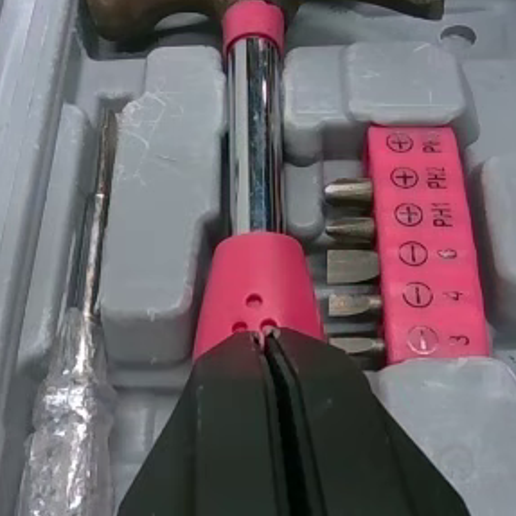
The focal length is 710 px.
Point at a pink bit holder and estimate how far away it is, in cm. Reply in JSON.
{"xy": [428, 249], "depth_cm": 11.7}
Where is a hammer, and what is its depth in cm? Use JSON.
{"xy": [249, 94], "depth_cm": 13.2}
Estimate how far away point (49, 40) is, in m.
0.142
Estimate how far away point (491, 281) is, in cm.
11.7
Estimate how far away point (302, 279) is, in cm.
11.0
